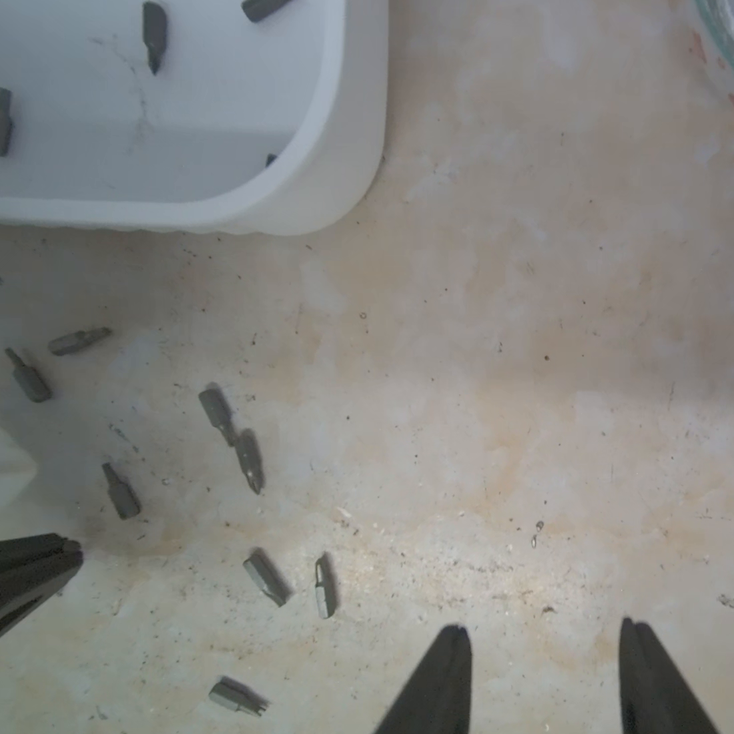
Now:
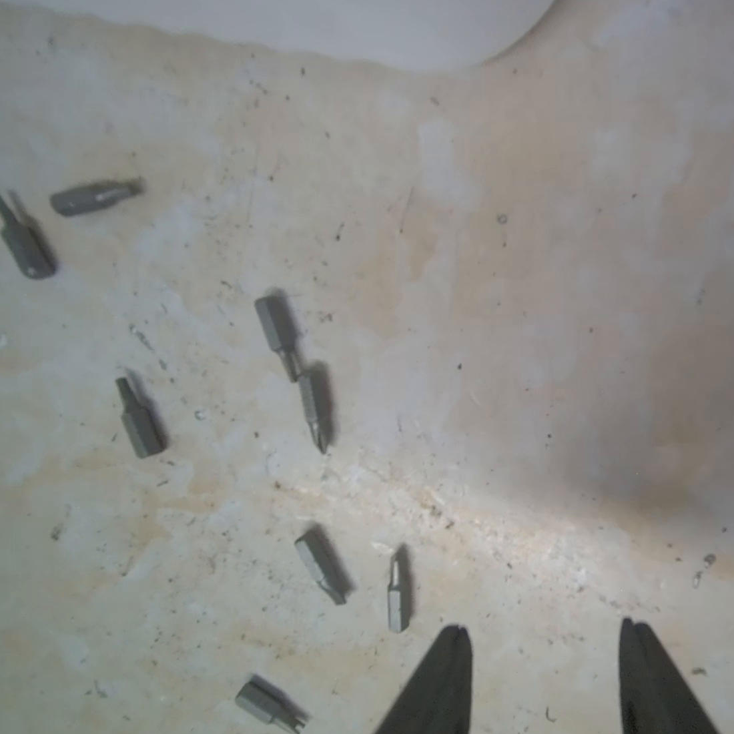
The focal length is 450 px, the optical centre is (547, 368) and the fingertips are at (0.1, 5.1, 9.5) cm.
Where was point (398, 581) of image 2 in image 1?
[322, 579]
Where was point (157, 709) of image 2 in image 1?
[147, 720]
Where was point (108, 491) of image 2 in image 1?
[99, 551]
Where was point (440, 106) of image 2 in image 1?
[313, 249]
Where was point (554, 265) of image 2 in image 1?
[402, 340]
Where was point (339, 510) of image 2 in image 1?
[274, 535]
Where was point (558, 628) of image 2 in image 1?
[444, 596]
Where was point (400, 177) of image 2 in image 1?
[291, 298]
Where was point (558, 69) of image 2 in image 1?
[385, 218]
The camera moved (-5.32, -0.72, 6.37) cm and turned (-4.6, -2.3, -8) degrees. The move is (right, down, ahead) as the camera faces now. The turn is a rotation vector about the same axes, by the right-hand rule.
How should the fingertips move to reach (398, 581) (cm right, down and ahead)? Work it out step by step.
Same point in image 1: (322, 579)
Lens distortion: small
With the camera's turn undone = (322, 579) rotated by (4.6, 2.3, 8) degrees = (327, 503)
Shift in y = 503 − 581 = -78 px
Pixels from centre = 503 − 368 = 135 px
Depth = (focal length × move down − pixels from centre × move ahead) ÷ shift = (450 × (-0.72) − 135 × 6.37) ÷ (-78) = (-324 − 859.95) ÷ (-78) = -1183.95 ÷ (-78) = 15.2 cm
Right of the camera ≈ -5.0 cm
Down from the camera ≈ 6.6 cm
Offset = (right, down, depth) − fingertips = (-5.0, 6.6, 15.2) − (0.1, 5.1, 9.5) = (-5.1, 1.5, 5.7) cm
Between the fingers? no
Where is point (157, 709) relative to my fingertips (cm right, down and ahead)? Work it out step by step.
Same point in image 1: (147, 720)
Lens distortion: small
With the camera's turn undone = (147, 720) rotated by (4.6, 2.3, 8) degrees = (159, 603)
Shift in y = 603 − 709 = -106 px
Pixels from centre = 603 − 368 = 235 px
Depth = (focal length × move down − pixels from centre × move ahead) ÷ shift = (450 × (-0.72) − 235 × 6.37) ÷ (-106) = (-324 − 1496.95) ÷ (-106) = -1820.95 ÷ (-106) = 17.2 cm
Right of the camera ≈ -15.0 cm
Down from the camera ≈ 12.2 cm
Offset = (right, down, depth) − fingertips = (-15.0, 12.2, 17.2) − (0.1, 5.1, 9.5) = (-15.1, 7.1, 7.7) cm
Between the fingers? no
